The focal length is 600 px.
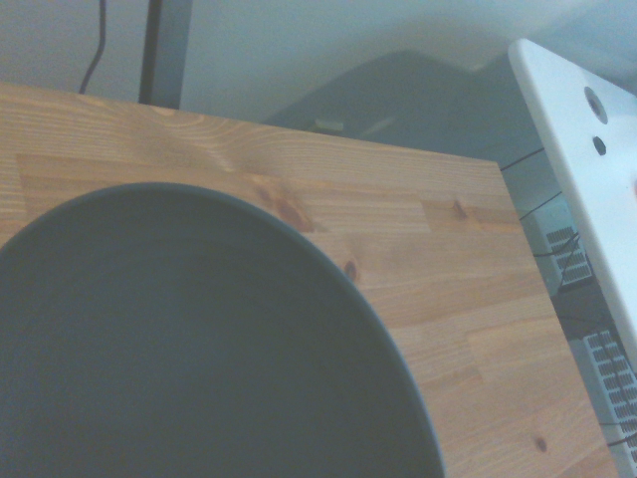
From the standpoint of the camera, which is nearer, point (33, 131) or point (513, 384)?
point (33, 131)

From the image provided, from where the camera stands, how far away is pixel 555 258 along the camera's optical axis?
2.15m

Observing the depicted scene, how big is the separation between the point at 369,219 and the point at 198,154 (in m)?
0.16

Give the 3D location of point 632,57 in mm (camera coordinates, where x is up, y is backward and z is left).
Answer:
(377, -1209, -631)

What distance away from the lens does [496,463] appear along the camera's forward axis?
1.570ft

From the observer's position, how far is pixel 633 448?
2001 millimetres

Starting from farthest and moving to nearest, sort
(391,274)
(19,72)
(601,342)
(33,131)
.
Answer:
(601,342)
(19,72)
(391,274)
(33,131)

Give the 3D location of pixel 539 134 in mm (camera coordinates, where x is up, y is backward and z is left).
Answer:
(149, -813, -300)

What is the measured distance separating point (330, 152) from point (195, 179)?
0.456ft

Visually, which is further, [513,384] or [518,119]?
[518,119]

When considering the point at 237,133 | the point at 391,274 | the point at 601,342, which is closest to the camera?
the point at 237,133

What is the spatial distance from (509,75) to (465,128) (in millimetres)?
175

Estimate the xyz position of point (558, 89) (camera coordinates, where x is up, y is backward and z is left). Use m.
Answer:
(0.228, -0.881, -0.352)

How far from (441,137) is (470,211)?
2.332 feet

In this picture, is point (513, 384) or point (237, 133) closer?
point (237, 133)

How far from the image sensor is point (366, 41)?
873 millimetres

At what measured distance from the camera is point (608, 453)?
610mm

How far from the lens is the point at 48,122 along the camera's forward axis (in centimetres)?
32.7

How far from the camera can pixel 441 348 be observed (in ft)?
1.61

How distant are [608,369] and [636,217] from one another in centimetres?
135.2

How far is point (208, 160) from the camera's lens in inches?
15.50

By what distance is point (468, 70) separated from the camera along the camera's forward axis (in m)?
1.05

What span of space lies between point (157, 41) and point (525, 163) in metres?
1.34
